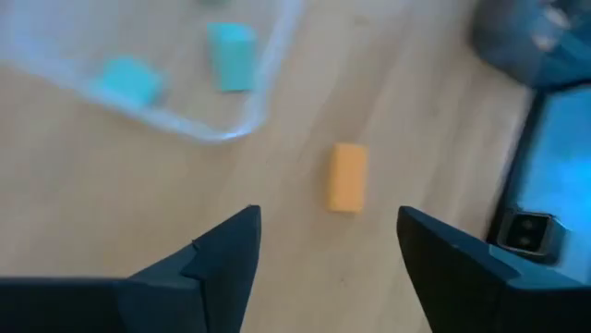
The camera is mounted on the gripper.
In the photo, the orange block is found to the right of the gripper.
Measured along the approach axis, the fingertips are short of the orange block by 163 millimetres.
